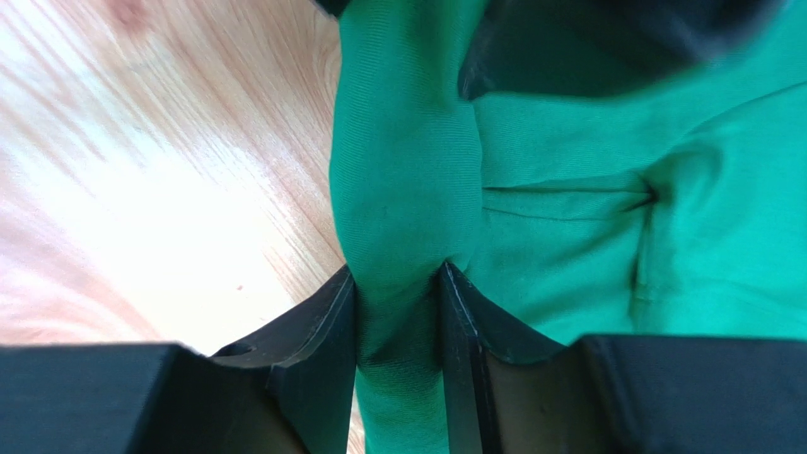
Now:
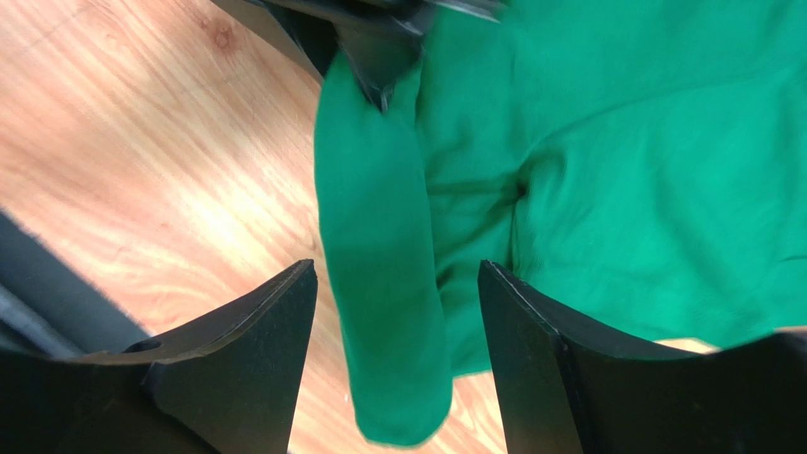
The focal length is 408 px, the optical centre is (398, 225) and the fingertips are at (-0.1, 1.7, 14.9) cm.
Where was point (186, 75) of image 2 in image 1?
[76, 57]
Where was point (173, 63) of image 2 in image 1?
[57, 39]
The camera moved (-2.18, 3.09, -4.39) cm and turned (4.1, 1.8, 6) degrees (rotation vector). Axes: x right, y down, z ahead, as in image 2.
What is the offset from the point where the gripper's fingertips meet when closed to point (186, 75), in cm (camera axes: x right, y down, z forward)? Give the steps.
In image 1: (76, 57)
Lens distortion: small
Corrected for the turn = (76, 57) rotated by (-4.1, -1.8, -6) degrees = (48, 121)
Disparity in x = 48 - 186 = -138 px
Pixels from centre = 48 - 398 = -350 px
Depth = (focal length * move right - pixels from centre * move ahead) / disparity = (408 * (-2.18) - (-350) * (-4.39)) / (-138) = (-889.44 - 1536.5) / (-138) = -2425.94 / (-138) = 17.6 cm
Right of the camera = (x - centre x) * depth / focal length = (186 - 398) * 17.6 / 408 = -9.1 cm
Down from the camera = (y - centre y) * depth / focal length = (75 - 225) * 17.6 / 408 = -6.5 cm
Offset = (right, down, depth) - fingertips = (-9.1, -6.5, 17.6) - (-0.1, 1.7, 14.9) = (-9.0, -8.2, 2.7) cm
Between the fingers? no
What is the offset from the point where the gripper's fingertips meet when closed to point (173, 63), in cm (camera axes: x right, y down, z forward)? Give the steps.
In image 1: (57, 39)
Lens distortion: small
Corrected for the turn = (57, 39) rotated by (-4.1, -1.8, -6) degrees = (28, 105)
Disparity in x = 28 - 173 = -145 px
Pixels from centre = 28 - 398 = -370 px
Depth = (focal length * move right - pixels from centre * move ahead) / disparity = (408 * (-2.18) - (-370) * (-4.39)) / (-145) = (-889.44 - 1624.3) / (-145) = -2513.74 / (-145) = 17.3 cm
Right of the camera ~ -9.7 cm
Down from the camera ~ -7.0 cm
Offset = (right, down, depth) - fingertips = (-9.7, -7.0, 17.3) - (-0.1, 1.7, 14.9) = (-9.6, -8.7, 2.4) cm
Between the fingers? no
